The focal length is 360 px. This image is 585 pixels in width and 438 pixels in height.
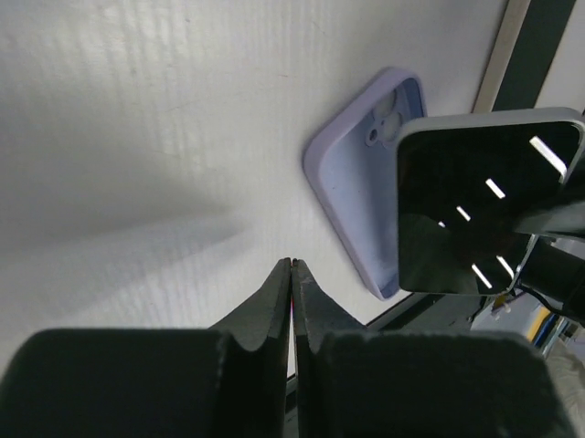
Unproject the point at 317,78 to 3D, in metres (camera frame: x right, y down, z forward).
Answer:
(0.010, -0.061, 0.149)

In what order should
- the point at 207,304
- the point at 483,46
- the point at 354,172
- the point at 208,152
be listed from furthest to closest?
the point at 483,46 > the point at 354,172 > the point at 207,304 > the point at 208,152

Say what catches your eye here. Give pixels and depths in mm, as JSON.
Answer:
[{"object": "phone", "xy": [475, 202], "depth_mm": 168}]

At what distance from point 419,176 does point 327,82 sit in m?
0.059

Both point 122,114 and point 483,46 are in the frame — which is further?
point 483,46

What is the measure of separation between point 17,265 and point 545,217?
0.677 ft

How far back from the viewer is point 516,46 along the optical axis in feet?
0.718

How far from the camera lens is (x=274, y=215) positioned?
168 mm

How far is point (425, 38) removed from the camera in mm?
180

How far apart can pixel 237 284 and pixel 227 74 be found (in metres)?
0.094

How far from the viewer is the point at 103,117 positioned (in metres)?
0.106

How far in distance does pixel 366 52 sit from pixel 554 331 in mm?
1135

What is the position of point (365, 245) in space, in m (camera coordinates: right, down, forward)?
(0.045, 0.013, 0.228)

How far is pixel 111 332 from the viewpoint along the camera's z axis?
34mm

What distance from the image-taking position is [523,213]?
167 mm

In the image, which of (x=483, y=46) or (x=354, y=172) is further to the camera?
(x=483, y=46)

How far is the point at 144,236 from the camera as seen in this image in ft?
0.431

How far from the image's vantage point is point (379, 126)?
185 millimetres
